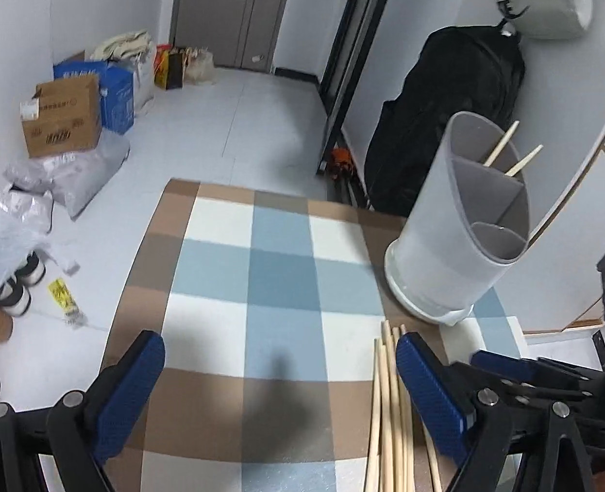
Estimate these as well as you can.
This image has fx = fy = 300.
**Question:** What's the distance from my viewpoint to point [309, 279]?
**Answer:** Approximately 268mm

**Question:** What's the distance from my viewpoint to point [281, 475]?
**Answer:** Approximately 148mm

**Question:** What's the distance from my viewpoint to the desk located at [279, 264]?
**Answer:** Approximately 270mm

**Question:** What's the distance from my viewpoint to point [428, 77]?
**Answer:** Approximately 458mm

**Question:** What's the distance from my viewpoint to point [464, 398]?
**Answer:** Approximately 67mm

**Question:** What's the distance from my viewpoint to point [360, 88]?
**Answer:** Approximately 1209mm

